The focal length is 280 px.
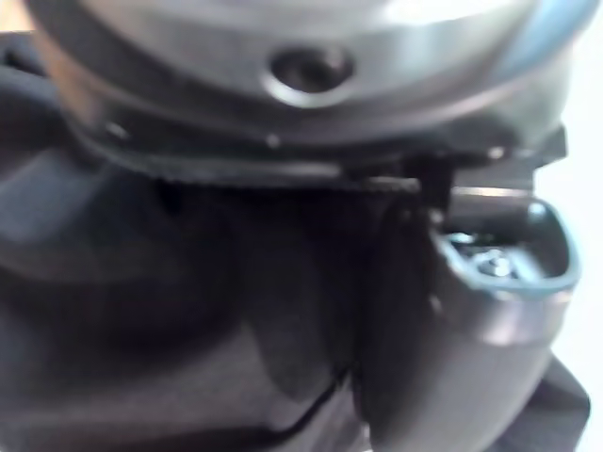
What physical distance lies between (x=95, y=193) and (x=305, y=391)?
3.56 inches

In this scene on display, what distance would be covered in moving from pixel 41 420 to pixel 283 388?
0.213 ft

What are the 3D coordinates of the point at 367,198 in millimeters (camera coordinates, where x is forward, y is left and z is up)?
(84, -16, 12)

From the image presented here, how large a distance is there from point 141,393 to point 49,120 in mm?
94

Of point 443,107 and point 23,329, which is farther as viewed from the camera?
point 23,329

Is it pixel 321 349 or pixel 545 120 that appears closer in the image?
pixel 545 120

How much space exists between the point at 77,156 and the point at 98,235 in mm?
30

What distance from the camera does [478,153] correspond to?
45mm

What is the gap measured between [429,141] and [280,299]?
2.32 inches

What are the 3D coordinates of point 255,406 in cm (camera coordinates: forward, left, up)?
(8.3, 1.8, -5.0)

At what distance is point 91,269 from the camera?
8.2 cm

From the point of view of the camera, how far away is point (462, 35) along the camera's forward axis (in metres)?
0.04

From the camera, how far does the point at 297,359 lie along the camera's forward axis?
0.275 feet

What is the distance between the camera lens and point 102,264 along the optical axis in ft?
0.27

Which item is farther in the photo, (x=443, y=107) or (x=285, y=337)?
(x=285, y=337)

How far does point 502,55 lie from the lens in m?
0.04

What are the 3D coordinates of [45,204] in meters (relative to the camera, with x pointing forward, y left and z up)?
(0.083, 0.081, 0.010)

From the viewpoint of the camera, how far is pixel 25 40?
9.3cm

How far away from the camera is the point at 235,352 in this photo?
8.1cm

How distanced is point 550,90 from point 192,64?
2.02 inches

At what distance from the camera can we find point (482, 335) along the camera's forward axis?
44 millimetres
